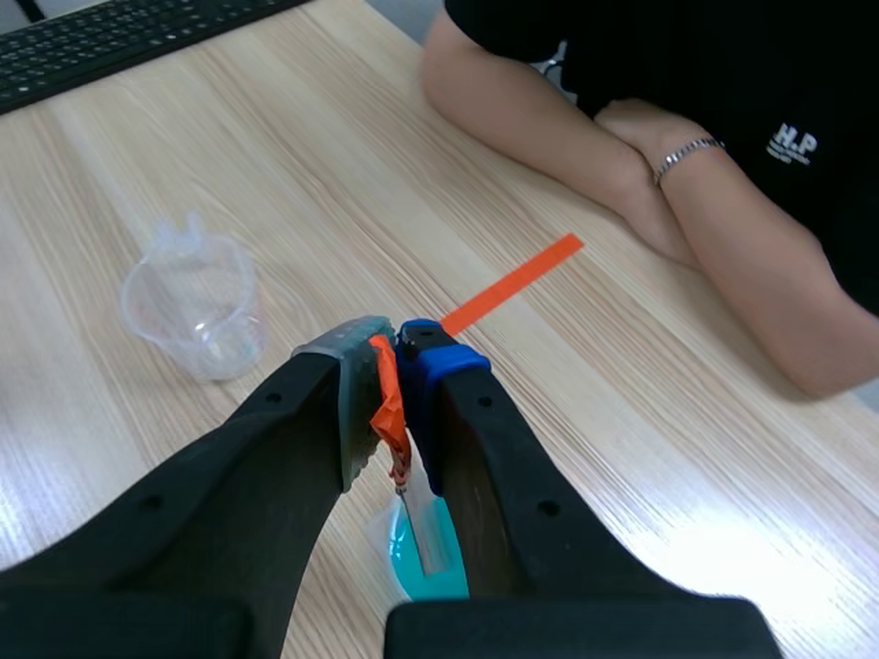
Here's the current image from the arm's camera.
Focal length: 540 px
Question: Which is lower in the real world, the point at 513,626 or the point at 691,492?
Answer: the point at 691,492

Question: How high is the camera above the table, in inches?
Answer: 16.2 inches

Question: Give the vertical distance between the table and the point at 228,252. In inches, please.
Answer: 3.0 inches

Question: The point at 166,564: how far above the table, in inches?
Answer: 13.7 inches

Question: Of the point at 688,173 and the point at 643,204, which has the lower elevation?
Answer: the point at 643,204

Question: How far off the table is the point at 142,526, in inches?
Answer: 13.7 inches

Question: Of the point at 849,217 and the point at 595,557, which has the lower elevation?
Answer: the point at 849,217

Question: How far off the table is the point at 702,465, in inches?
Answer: 0.0 inches

